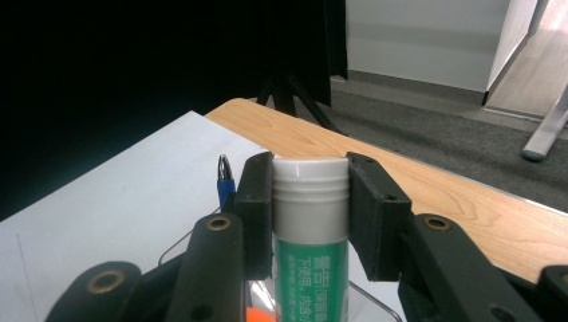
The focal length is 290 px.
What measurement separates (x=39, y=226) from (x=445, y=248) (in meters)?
0.461

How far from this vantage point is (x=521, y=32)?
5.015 feet

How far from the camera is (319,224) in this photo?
0.090 meters

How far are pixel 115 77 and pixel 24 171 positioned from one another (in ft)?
1.052

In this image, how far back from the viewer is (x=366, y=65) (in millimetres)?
1665

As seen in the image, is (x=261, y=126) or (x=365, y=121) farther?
(x=365, y=121)

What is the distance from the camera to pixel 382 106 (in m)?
1.519

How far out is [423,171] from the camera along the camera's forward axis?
0.341 m

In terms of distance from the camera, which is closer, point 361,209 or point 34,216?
point 361,209

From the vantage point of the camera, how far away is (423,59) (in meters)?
1.430

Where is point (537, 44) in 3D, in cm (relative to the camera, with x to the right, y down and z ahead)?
(148.4, -67.8, 168.1)

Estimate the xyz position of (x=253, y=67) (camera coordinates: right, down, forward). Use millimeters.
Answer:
(-126, -410, 1271)

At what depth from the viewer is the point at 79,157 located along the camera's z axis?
781 millimetres

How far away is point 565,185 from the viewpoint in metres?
0.983

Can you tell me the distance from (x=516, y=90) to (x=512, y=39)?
0.801ft

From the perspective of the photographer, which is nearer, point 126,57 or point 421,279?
point 421,279

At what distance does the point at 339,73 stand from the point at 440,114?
643mm

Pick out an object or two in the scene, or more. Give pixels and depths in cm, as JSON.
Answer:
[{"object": "glue stick", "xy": [308, 222], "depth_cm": 9.0}]
